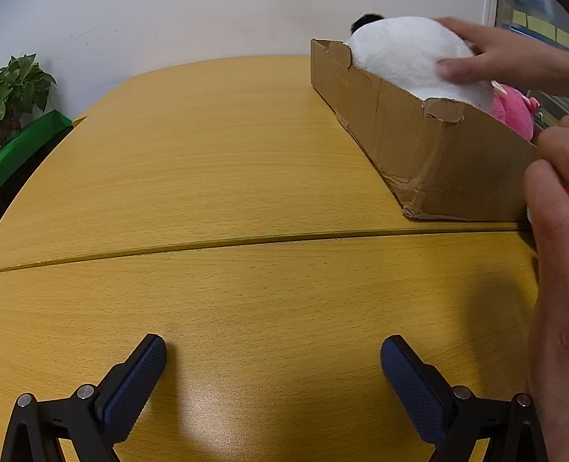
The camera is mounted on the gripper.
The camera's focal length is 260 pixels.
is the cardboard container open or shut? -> It's open at the top.
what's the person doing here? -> handling plush toys at a box
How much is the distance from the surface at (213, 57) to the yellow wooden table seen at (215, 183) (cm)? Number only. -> 72.5
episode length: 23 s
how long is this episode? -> 23 s
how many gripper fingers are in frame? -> two
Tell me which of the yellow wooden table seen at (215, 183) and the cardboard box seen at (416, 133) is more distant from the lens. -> yellow wooden table
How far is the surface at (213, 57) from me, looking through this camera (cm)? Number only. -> 66.3
